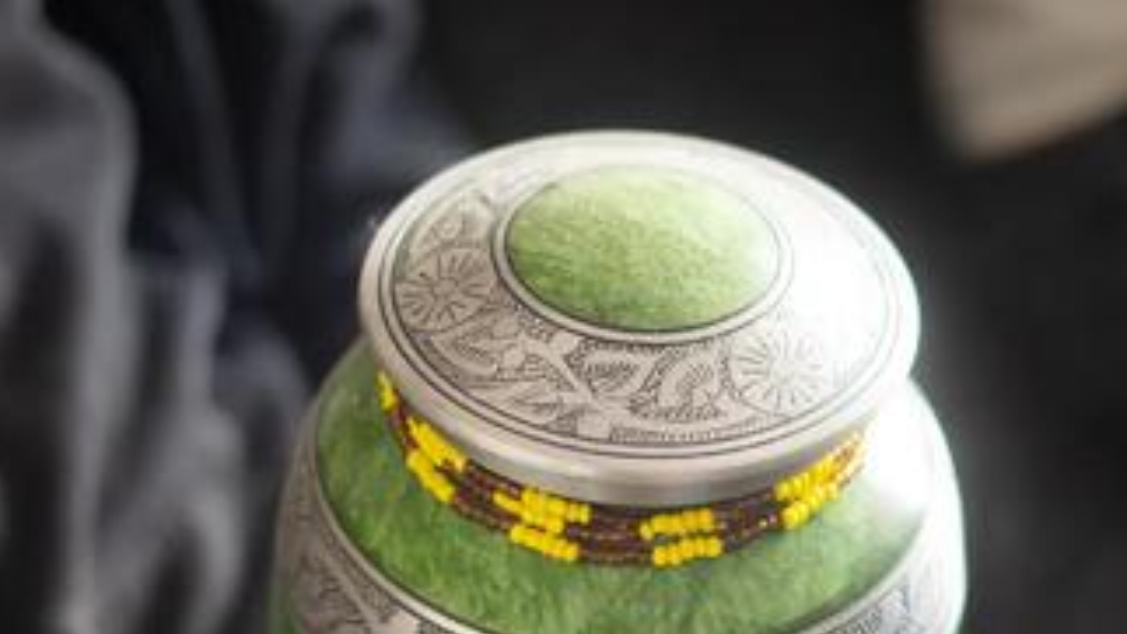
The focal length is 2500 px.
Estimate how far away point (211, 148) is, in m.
0.844
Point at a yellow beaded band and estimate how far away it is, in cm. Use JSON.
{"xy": [610, 520], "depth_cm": 55.9}
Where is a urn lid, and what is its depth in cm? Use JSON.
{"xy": [635, 313], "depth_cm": 56.3}
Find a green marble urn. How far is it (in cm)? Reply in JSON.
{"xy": [614, 625], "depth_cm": 57.0}
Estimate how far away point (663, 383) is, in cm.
55.4
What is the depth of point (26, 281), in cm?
77.0
